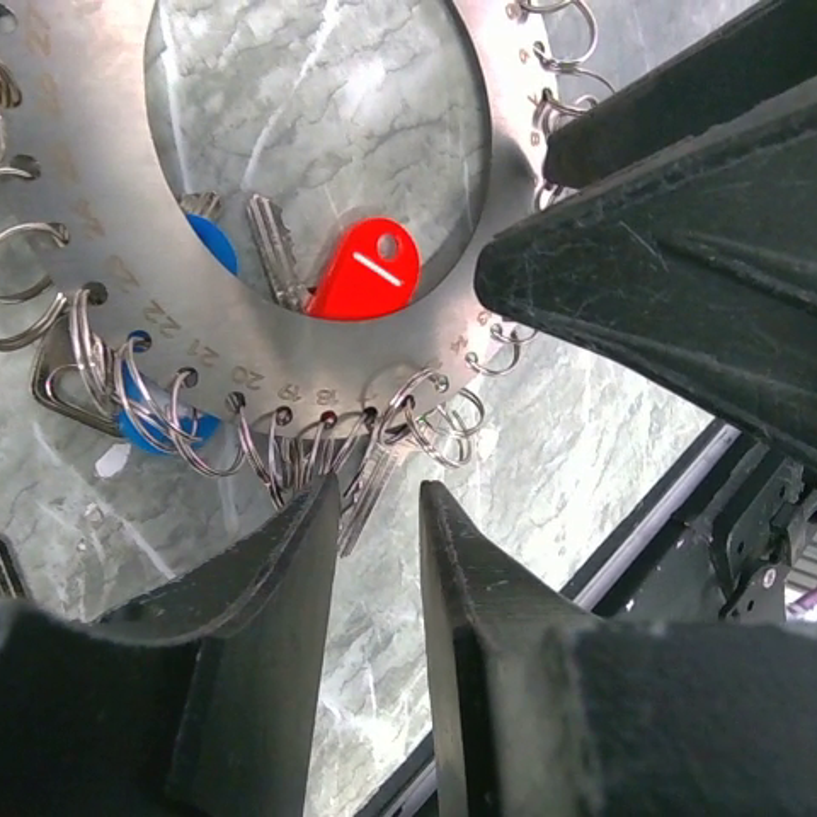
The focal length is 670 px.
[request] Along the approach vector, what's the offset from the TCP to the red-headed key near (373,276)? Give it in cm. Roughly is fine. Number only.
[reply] 4
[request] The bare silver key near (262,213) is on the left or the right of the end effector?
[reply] left
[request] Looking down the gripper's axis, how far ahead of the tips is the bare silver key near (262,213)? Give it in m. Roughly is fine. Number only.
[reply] 0.04
